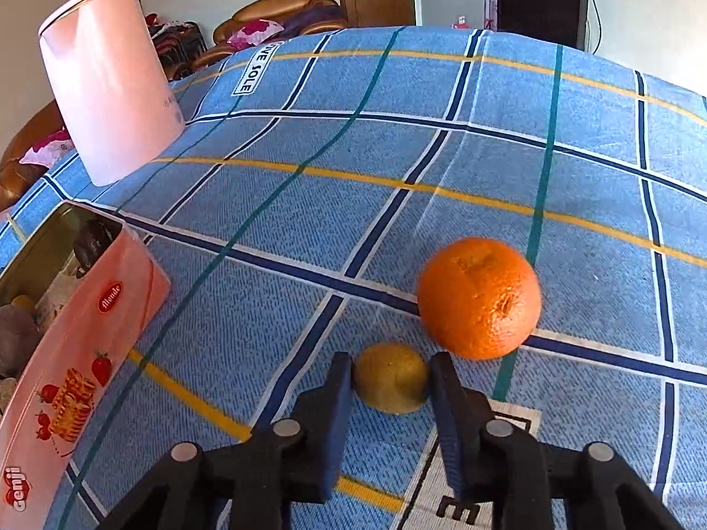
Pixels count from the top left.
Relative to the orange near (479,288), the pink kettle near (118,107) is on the left in the image.
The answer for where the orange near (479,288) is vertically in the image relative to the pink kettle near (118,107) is down.
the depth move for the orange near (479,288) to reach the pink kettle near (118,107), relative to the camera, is farther
